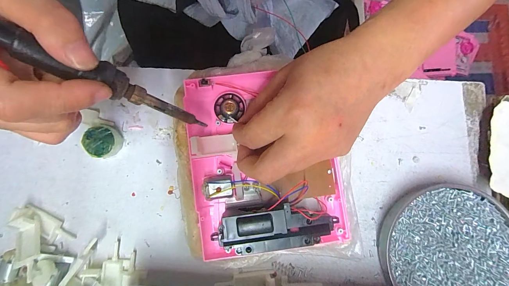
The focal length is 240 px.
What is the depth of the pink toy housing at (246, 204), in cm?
21.6
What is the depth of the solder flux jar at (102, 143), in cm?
24.8
